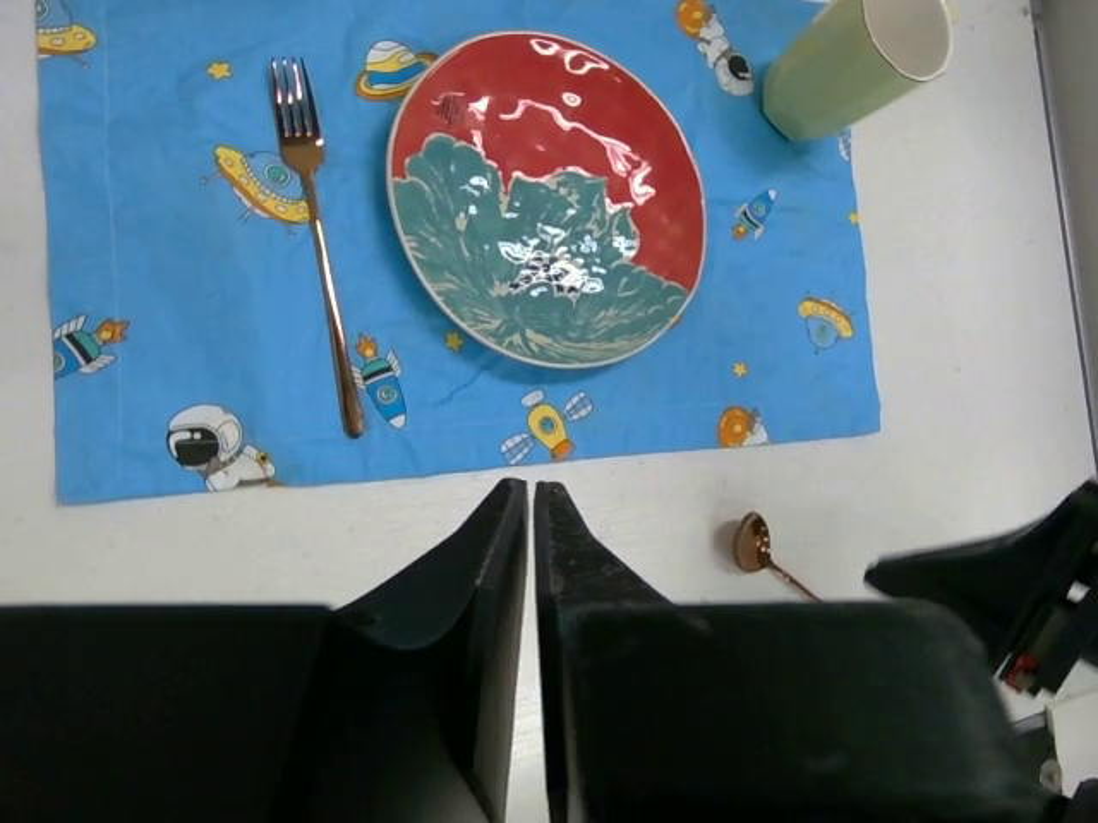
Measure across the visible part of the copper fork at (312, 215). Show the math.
Real size ≈ 21.4 cm
Edge pixels: (288, 60), (345, 429)
Size in pixels = sqrt((345 - 288)^2 + (429 - 60)^2) = 373 px
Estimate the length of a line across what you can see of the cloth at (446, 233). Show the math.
Real size ≈ 55.2 cm
Edge pixels: (48, 251), (857, 215)
Size in pixels = sqrt((857 - 48)^2 + (251 - 215)^2) = 810 px
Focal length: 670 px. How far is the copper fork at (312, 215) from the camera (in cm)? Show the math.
Distance from the camera = focal length * real size / size in pixels = 670 * 21.4 / 373 = 38.4 cm
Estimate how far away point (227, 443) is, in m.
0.354
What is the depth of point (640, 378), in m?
0.456
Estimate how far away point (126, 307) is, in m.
0.341
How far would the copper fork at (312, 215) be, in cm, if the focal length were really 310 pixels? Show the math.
Distance from the camera = focal length * real size / size in pixels = 310 * 21.4 / 373 = 17.8 cm
